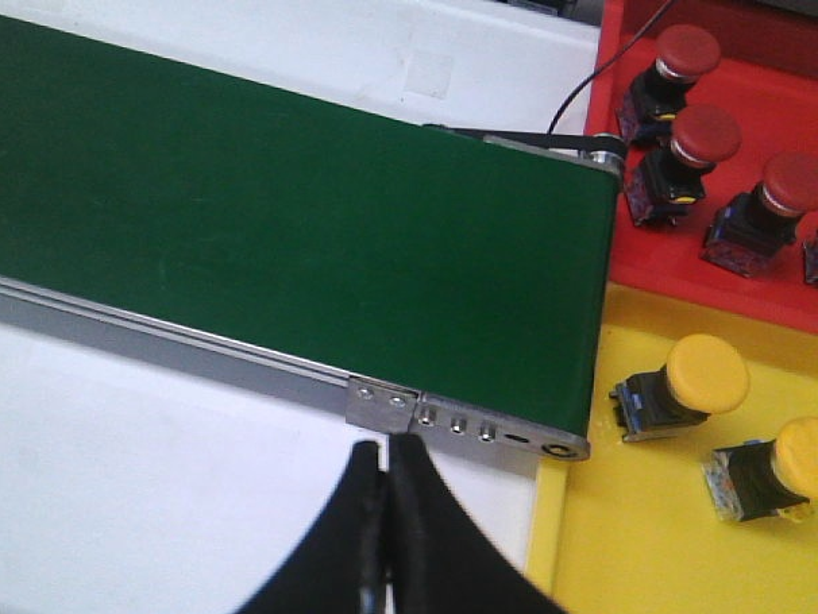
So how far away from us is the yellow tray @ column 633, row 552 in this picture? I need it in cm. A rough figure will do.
34
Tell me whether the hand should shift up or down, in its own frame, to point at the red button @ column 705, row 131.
up
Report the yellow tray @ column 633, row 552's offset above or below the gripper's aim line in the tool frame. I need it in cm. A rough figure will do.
down 17
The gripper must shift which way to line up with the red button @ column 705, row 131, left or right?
right
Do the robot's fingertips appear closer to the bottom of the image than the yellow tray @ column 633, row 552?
No
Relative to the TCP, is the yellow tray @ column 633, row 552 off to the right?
Yes
